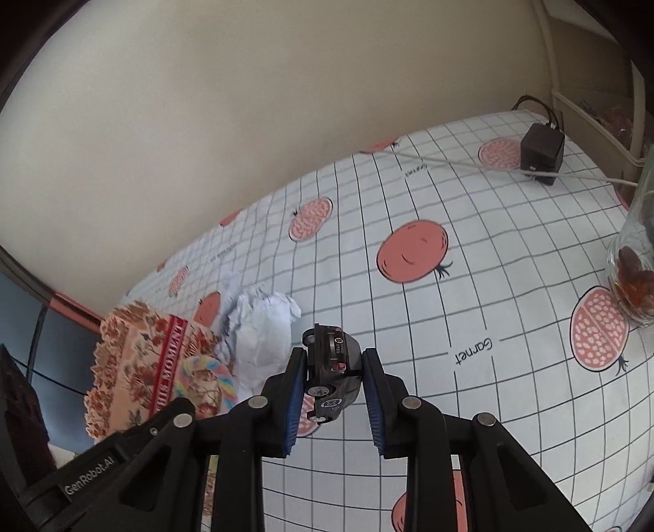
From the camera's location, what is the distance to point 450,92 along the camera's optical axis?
0.290m

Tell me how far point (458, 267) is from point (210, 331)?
266 millimetres

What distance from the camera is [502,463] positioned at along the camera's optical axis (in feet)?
0.151

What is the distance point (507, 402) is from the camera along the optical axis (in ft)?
0.409

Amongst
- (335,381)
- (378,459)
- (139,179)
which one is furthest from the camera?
(139,179)

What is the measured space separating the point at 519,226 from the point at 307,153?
1.260 feet

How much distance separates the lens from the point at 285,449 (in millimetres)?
64

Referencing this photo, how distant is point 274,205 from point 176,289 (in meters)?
0.260

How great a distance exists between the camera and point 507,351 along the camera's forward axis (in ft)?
0.459

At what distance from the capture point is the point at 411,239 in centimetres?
22.2

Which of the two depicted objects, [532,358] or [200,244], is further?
[200,244]

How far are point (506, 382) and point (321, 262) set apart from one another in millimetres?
206

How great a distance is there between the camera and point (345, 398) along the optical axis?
0.373 ft

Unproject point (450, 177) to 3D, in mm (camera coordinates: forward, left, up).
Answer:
(231, -129, 120)

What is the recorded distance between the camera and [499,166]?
20.4 centimetres

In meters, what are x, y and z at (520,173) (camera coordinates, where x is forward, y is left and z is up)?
(0.188, -0.198, 0.121)

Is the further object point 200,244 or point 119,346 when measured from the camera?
point 200,244

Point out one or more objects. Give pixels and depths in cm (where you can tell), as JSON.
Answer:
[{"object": "black adapter", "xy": [542, 152]}, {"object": "black toy car", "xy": [333, 373], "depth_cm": 10.3}, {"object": "glass jar", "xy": [634, 266]}]
